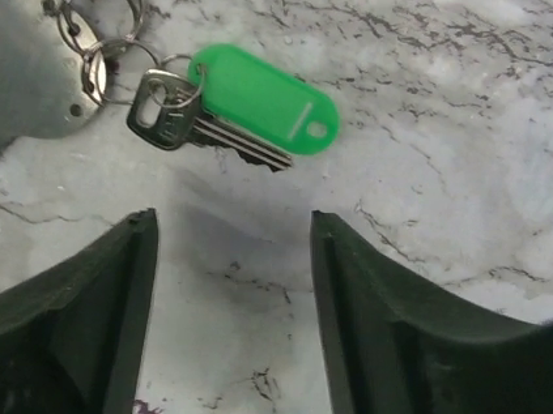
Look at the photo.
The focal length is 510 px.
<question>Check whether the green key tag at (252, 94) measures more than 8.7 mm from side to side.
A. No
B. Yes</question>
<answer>B</answer>
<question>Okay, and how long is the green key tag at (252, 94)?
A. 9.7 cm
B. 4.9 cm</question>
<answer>B</answer>
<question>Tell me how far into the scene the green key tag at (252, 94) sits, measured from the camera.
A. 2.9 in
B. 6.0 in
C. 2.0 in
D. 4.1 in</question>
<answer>B</answer>
